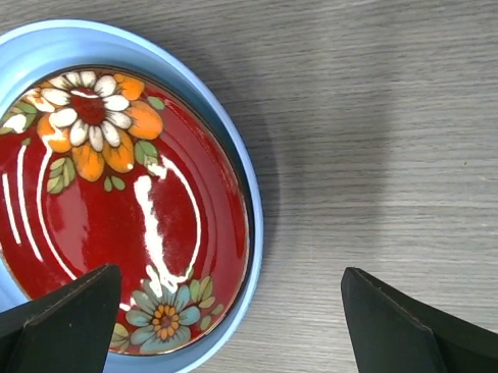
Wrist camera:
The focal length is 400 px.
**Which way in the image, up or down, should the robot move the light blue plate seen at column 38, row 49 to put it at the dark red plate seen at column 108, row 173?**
down

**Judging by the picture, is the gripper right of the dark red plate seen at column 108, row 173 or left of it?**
right

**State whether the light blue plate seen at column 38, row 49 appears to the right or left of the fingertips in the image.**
left

